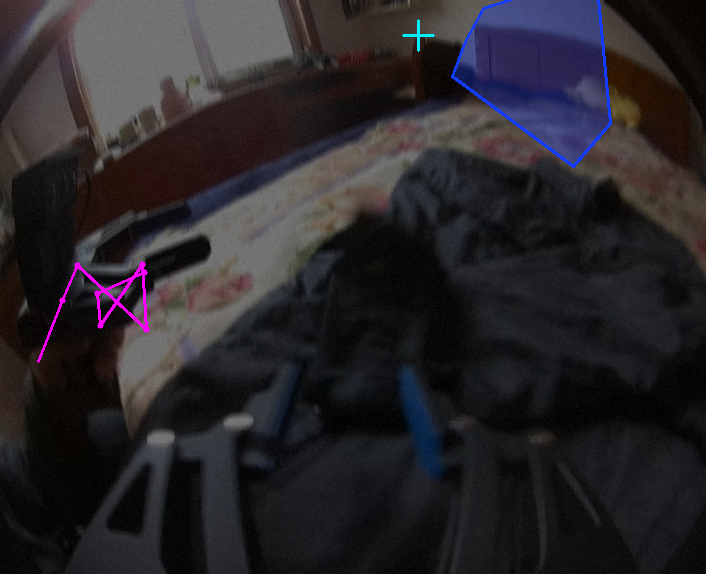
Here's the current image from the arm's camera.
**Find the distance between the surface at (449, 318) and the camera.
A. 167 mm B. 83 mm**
A. 167 mm

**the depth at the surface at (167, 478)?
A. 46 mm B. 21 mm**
A. 46 mm

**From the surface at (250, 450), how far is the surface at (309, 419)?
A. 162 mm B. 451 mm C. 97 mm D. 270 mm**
C. 97 mm

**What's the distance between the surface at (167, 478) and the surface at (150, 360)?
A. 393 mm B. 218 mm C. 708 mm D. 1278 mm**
B. 218 mm

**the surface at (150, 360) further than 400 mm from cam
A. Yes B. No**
B. No

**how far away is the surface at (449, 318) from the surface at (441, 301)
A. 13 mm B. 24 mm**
A. 13 mm

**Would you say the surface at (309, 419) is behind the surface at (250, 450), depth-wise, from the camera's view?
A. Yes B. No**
A. Yes

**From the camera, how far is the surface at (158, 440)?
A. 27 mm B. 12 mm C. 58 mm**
C. 58 mm

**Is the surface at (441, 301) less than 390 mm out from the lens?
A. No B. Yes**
B. Yes

